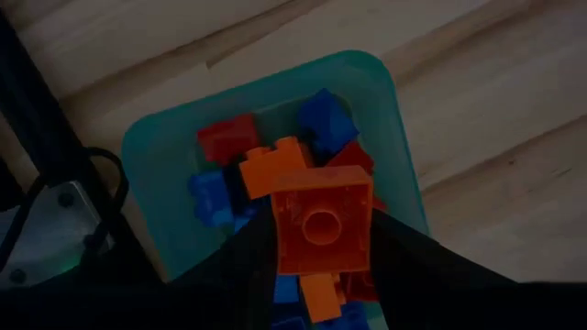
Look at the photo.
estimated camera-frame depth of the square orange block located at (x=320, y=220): 3.6 inches
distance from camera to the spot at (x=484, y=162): 7.9 inches
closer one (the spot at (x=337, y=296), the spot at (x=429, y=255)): the spot at (x=429, y=255)
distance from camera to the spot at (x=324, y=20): 7.4 inches
